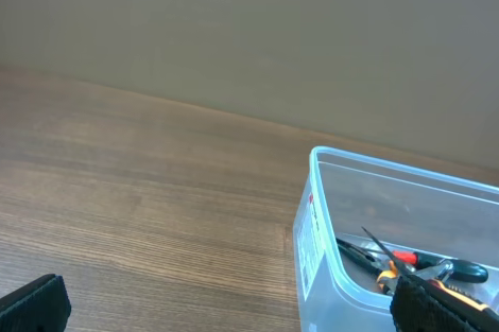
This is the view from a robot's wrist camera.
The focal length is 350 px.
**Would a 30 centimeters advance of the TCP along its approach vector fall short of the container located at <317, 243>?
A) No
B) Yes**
A

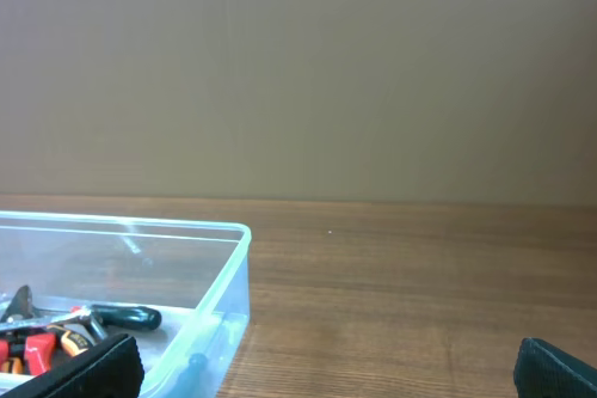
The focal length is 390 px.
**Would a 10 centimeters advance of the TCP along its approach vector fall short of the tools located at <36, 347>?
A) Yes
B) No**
A

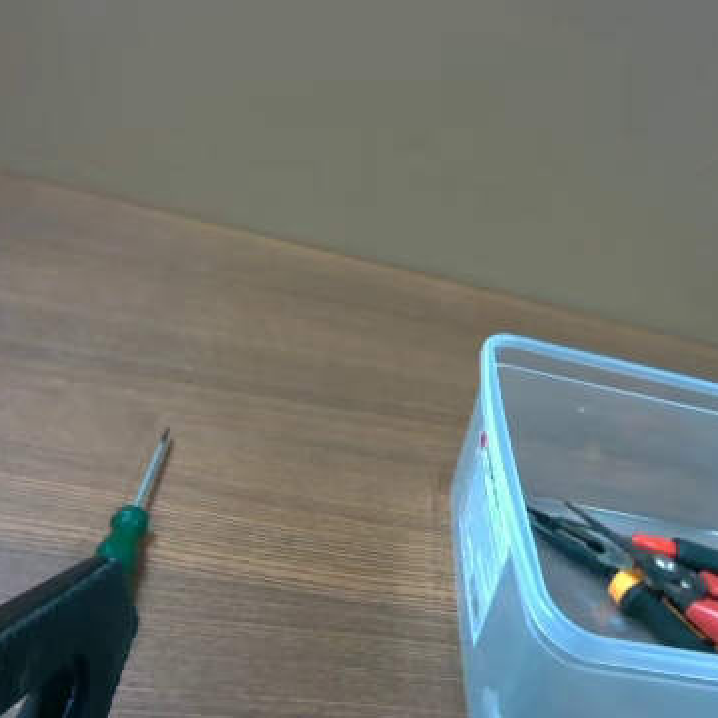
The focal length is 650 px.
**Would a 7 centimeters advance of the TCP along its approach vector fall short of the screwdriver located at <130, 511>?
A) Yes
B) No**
A

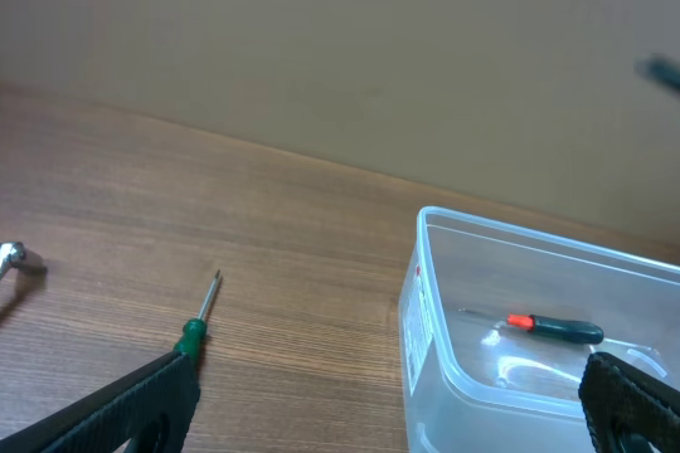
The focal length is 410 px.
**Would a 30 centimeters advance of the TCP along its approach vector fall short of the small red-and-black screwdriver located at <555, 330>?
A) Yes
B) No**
B

